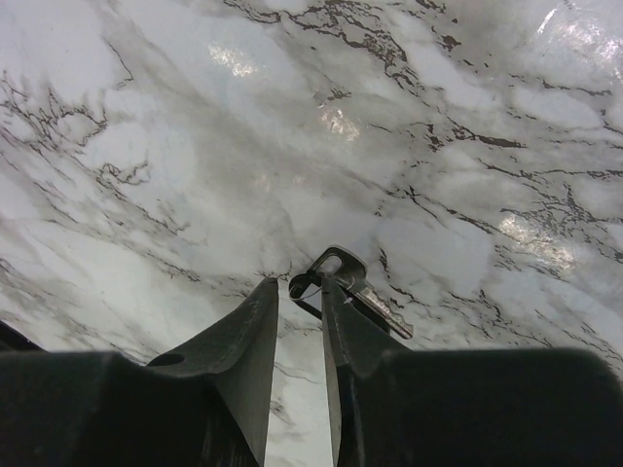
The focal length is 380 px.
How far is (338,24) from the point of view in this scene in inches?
4.49

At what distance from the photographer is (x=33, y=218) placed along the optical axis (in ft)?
0.702

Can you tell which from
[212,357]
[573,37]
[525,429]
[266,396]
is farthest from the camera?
[266,396]

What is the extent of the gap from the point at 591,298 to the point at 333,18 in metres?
0.125

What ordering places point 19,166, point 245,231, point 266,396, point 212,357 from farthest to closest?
point 19,166
point 245,231
point 266,396
point 212,357

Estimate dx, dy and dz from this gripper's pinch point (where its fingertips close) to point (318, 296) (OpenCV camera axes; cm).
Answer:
(0.8, 0.7, 1.8)

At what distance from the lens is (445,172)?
12.5 cm

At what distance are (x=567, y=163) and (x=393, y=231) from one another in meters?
0.058

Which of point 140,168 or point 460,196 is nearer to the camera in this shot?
point 460,196

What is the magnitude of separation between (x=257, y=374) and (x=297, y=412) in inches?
5.33

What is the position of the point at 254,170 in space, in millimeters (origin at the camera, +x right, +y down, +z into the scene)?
(-23, -25, 149)

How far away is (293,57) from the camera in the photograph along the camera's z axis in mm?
123

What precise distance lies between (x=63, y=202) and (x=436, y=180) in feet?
0.610

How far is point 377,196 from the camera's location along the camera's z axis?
13.7cm

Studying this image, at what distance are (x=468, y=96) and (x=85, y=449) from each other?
119mm

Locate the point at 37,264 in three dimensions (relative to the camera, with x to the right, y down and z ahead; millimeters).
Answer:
(-173, 18, 236)

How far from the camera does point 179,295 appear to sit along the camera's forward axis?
20.3cm

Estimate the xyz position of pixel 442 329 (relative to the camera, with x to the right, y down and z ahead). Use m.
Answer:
(0.053, 0.038, 0.156)

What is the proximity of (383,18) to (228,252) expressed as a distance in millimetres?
113

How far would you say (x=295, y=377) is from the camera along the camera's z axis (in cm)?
20.4

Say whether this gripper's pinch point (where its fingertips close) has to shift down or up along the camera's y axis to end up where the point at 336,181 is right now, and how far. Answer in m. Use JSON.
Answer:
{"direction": "up", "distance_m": 0.039}

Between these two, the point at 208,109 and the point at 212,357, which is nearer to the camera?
the point at 212,357

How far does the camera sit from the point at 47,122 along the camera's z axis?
174 mm

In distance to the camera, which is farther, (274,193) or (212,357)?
(274,193)

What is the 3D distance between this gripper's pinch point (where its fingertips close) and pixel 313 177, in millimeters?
42

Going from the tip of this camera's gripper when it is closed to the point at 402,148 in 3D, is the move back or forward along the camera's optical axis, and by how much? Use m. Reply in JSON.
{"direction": "back", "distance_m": 0.023}

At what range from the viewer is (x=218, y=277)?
18.6 cm
